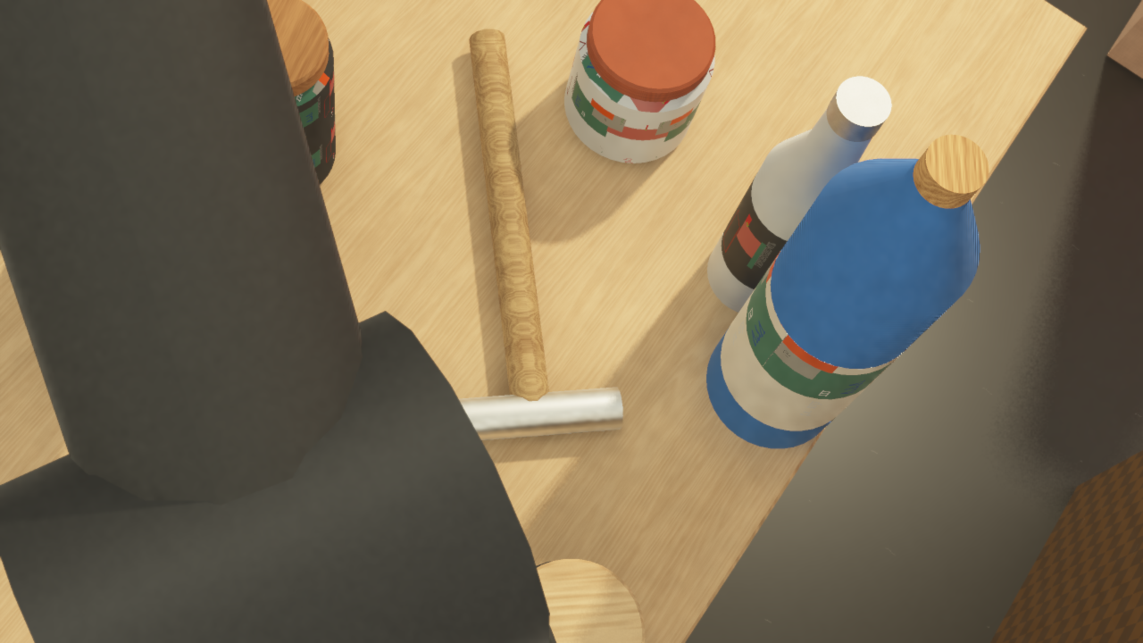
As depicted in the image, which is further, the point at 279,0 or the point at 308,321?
the point at 279,0

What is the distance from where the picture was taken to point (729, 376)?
0.880 meters

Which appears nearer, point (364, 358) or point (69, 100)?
point (69, 100)

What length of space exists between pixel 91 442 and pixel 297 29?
1.673 feet

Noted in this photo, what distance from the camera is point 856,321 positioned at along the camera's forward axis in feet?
2.370

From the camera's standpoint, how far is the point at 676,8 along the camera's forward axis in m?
0.918

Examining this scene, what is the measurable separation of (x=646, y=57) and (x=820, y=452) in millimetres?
798

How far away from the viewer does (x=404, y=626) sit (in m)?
0.356

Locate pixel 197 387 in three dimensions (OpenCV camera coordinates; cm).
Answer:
(-8.9, 1.6, 34.2)

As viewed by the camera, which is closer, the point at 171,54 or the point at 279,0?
the point at 171,54

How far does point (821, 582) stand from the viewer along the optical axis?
154.3 cm

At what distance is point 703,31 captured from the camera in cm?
91.4

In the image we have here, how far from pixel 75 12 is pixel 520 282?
0.594m

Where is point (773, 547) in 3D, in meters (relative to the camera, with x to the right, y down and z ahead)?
(0.219, 0.245, 1.550)

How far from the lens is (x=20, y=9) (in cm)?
32.3

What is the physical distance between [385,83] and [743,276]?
28.0 cm

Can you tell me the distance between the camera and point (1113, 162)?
1.796 meters
